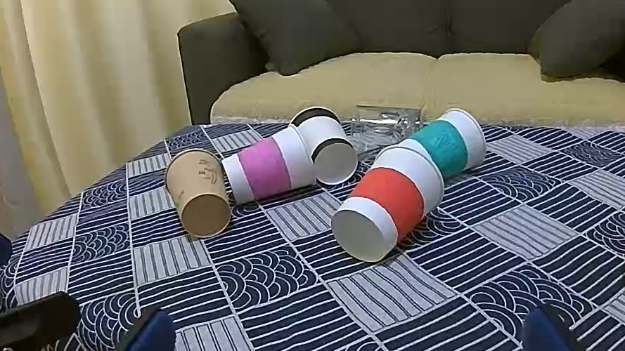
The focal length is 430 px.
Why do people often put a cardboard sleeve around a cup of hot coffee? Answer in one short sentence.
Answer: It protects their fingers from the heat.
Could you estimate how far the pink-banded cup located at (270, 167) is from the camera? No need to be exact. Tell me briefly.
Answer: Approximately 46 cm.
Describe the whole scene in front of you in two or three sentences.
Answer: Several paper cups lie on their sides on a table covered with a navy and white patterned cloth, along with a clear, see-through item. Behind the table is a dark sofa with pale yellowish seat covers and dark cushions. A cream curtain hangs on the left.
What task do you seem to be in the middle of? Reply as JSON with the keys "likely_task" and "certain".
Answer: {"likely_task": "picking up or tidying the cups on the table", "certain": false}
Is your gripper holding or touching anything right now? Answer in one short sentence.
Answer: No, I can't see it holding or touching anything.
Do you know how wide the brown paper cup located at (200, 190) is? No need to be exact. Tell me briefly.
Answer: Something like 6 cm.
